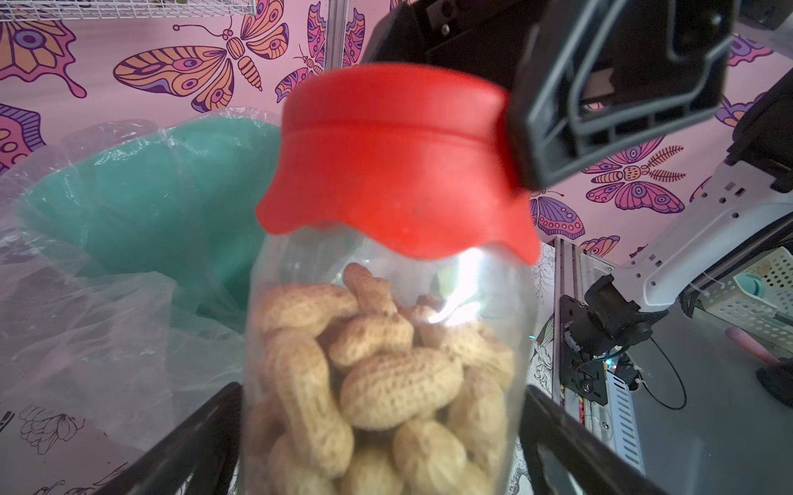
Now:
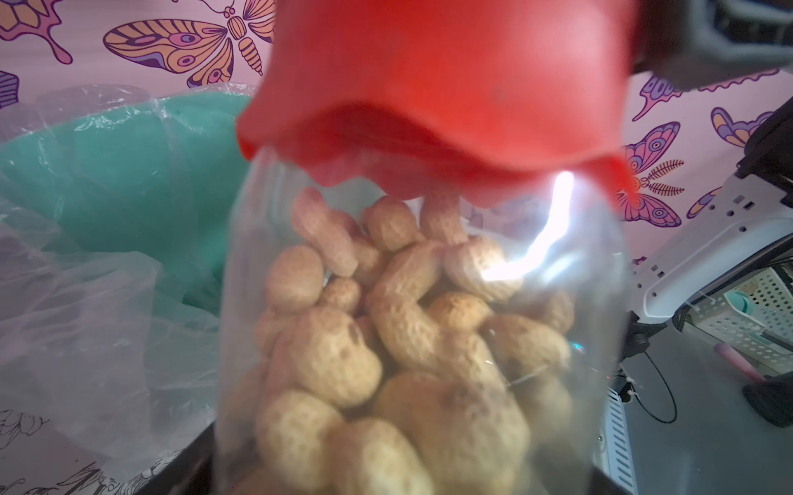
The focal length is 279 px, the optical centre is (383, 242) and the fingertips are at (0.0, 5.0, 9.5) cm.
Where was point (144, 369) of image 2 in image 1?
[166, 373]
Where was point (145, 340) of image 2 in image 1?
[165, 349]
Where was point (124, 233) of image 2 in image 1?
[143, 252]
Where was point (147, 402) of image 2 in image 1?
[170, 401]
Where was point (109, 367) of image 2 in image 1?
[137, 373]
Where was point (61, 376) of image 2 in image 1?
[99, 382]
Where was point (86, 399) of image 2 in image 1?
[119, 401]
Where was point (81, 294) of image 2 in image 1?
[111, 312]
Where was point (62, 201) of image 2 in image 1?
[87, 228]
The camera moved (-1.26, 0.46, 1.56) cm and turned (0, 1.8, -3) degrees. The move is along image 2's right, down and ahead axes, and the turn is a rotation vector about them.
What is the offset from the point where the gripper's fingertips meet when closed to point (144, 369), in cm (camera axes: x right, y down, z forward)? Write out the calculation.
Match in image 1: (166, 373)
Lens distortion: small
With the camera's turn undone = (166, 373) rotated by (0, -1.8, 3) degrees = (145, 364)
Shift in y = 364 - 369 = -5 px, too small to triangulate
Estimated depth ≈ 10.3 cm
Right of the camera ≈ -8.8 cm
Down from the camera ≈ 4.4 cm
From the fingertips = (right, down, depth) - fingertips = (-8.8, 4.4, 10.3) - (0.0, 5.0, 9.5) = (-8.8, -0.6, 0.8) cm
Between the fingers? no
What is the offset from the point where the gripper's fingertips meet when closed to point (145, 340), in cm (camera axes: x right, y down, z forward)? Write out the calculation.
Match in image 1: (165, 349)
Lens distortion: small
With the camera's turn undone = (165, 349) rotated by (0, -1.8, 3) degrees = (145, 340)
Shift in x = 145 - 145 = 0 px, too small to triangulate
Estimated depth ≈ 10.6 cm
Right of the camera ≈ -9.1 cm
Down from the camera ≈ 3.5 cm
From the fingertips = (right, down, depth) - fingertips = (-9.1, 3.5, 10.6) - (0.0, 5.0, 9.5) = (-9.1, -1.5, 1.1) cm
Between the fingers? no
